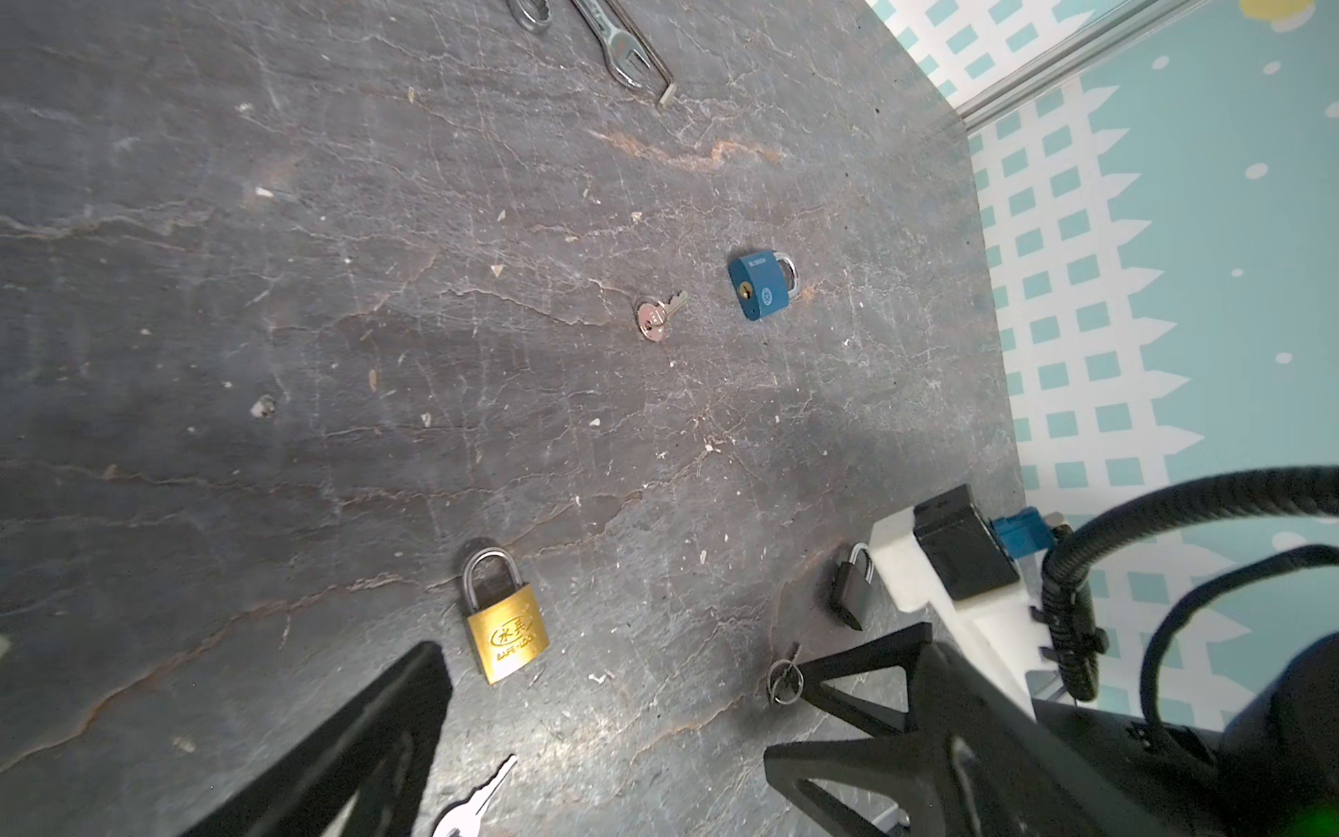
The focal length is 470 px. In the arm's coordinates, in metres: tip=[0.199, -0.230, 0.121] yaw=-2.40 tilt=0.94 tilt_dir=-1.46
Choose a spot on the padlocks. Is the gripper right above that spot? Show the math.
Padlocks: at (503, 629)
Spot straight below the gripper: (495, 611)
Error right in the image: about 0.004 m
Error up in the image: about -0.006 m
Image right, in the arm's axes = (cos(yaw), sin(yaw)) = (cos(-2.40), sin(-2.40)) = (-0.737, -0.675)
Image up, in the arm's axes = (-sin(yaw), cos(yaw)) = (0.675, -0.737)
Move = error right * image right + error up * image up = 0.004 * (-0.737, -0.675) + (-0.006) * (0.675, -0.737) = (-0.007, 0.002) m
Target = tip + move = (0.199, -0.230) + (-0.007, 0.002) = (0.192, -0.228) m
Length of the move = sqrt((-0.007)^2 + 0.002^2) = 0.007 m
Lined up (within 0.02 m)? 0.007 < 0.02, so yes
